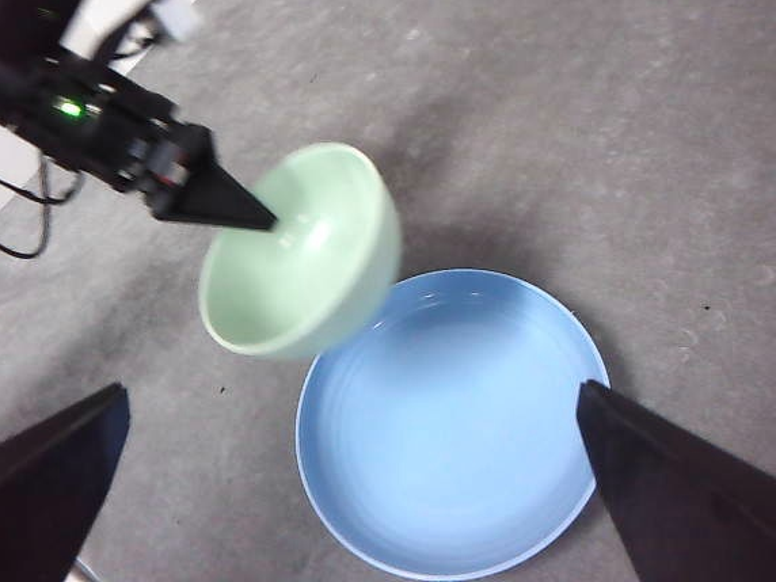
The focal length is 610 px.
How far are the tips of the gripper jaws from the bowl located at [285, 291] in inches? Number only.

12

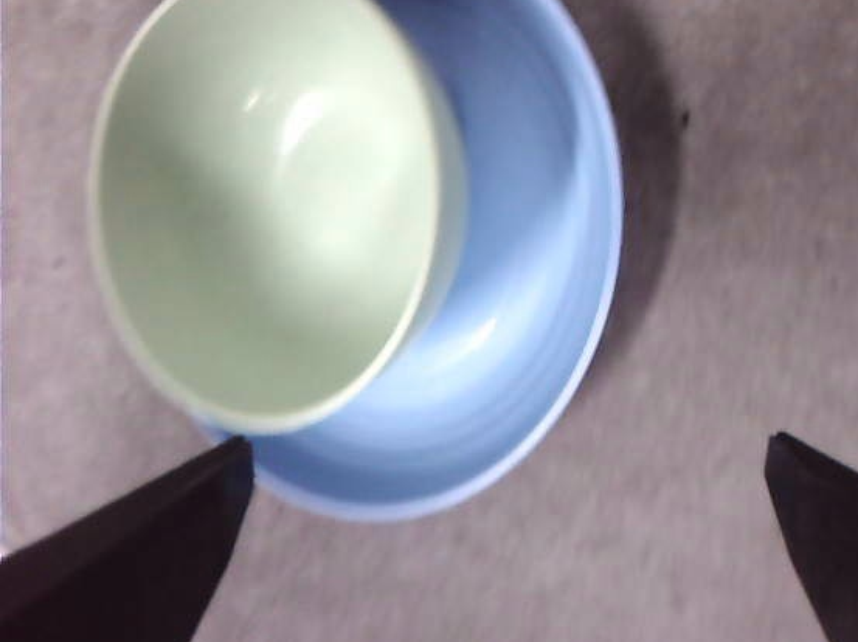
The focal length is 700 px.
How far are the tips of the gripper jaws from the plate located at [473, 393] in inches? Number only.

5

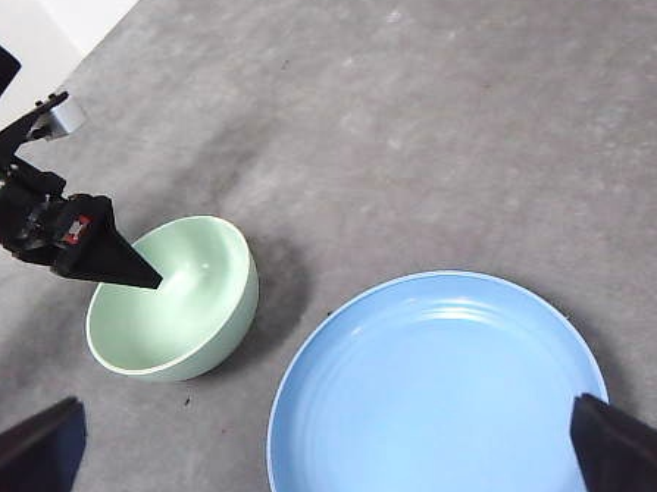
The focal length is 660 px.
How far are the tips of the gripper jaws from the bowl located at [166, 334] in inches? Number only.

17

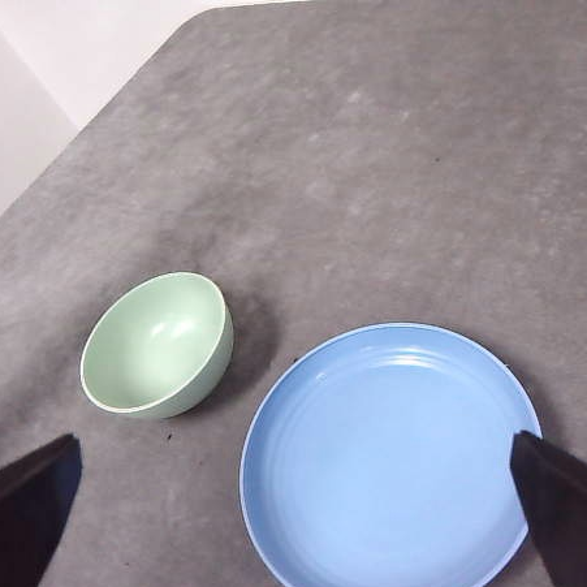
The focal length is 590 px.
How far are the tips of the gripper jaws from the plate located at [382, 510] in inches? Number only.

11

